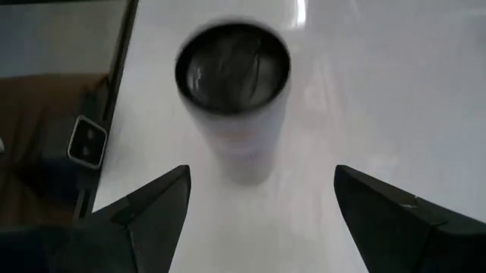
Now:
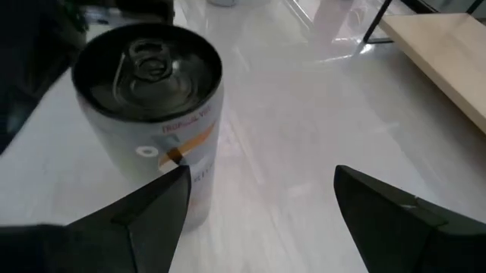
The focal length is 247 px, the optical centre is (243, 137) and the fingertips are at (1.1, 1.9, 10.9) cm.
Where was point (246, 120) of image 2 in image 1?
[341, 79]
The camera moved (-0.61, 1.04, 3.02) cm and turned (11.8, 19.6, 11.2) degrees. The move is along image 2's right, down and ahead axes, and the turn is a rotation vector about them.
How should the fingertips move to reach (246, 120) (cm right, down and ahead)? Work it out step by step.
Match in image 1: (341, 79)
Lens distortion: small, but the parallax is too slight for a reliable depth
Estimated depth ≈ 28.3 cm
Right of the camera ≈ 0.4 cm
Down from the camera ≈ -1.8 cm
From the fingertips = (right, down, depth) - fingertips = (0.4, -1.8, 28.3) - (1.1, 1.9, 10.9) = (-0.7, -3.7, 17.4) cm
Between the fingers? no
